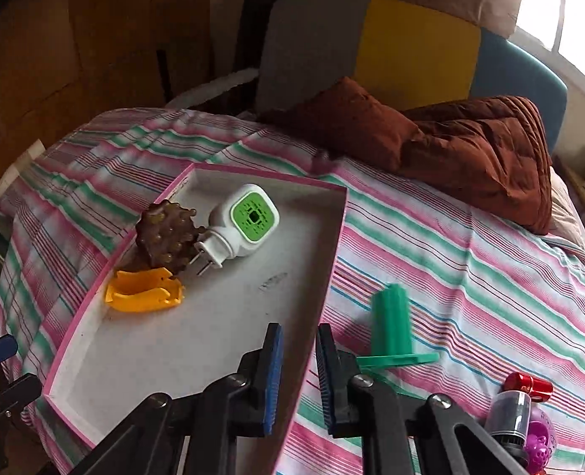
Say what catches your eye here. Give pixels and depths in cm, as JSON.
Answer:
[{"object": "shallow pink-edged white cardboard tray", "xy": [234, 319], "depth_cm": 19.1}, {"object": "green plastic spool", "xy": [392, 326], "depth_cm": 16.1}, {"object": "striped bed", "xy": [472, 263], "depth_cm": 24.3}]

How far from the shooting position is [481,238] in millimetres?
270

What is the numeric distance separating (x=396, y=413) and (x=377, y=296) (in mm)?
127

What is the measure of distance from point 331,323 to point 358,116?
26.0cm

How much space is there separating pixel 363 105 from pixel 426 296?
0.248 meters

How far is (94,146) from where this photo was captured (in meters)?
0.451

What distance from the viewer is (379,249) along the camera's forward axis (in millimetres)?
249

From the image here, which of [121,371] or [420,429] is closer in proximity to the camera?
[420,429]

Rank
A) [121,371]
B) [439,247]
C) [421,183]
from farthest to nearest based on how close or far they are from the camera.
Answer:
[421,183] > [439,247] > [121,371]

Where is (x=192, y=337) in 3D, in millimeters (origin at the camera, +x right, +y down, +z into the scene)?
(-78, 76, 178)

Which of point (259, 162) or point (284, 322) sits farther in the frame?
point (259, 162)

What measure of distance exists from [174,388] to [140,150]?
1.337 feet

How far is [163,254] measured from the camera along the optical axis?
0.616ft

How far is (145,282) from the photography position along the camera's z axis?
0.605 ft

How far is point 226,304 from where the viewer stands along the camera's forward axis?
19.9 cm

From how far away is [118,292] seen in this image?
0.179m

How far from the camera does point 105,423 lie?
121 mm

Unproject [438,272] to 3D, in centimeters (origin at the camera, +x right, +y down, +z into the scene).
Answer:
(15.0, 3.3, 23.3)
